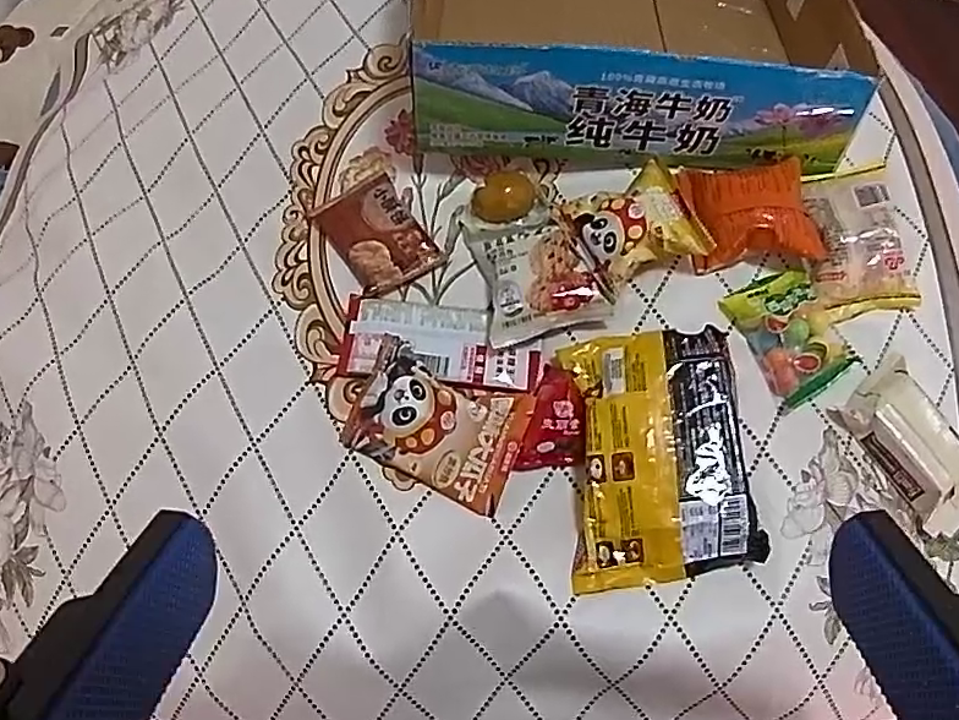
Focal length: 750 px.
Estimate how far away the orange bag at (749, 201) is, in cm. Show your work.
True span ≈ 6.7 cm
Endpoints: (745, 167), (756, 259)
Span in pixels = √((756 - 745)² + (259 - 167)²) = 93 px
Depth = focal length × true span / span in pixels = 750 × 6.7 / 93 = 54.0 cm
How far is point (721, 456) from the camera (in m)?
0.43
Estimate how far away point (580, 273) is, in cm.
49.6
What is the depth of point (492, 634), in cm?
41.2
